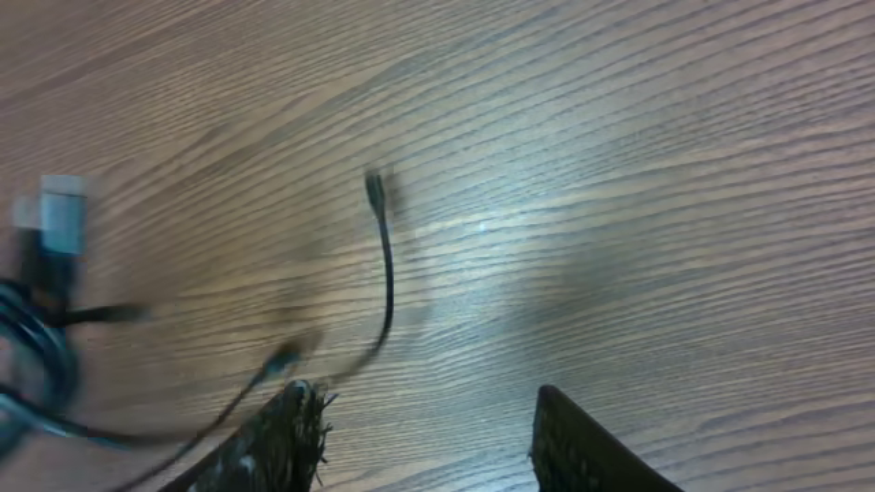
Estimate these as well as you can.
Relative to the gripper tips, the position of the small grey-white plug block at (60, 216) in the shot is higher.
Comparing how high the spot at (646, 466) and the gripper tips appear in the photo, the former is lower.
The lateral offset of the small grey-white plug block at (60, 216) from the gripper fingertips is 32.8 centimetres left.
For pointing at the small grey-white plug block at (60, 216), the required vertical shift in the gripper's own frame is down.
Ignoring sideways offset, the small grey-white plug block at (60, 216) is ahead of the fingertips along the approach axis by 28.5 centimetres.
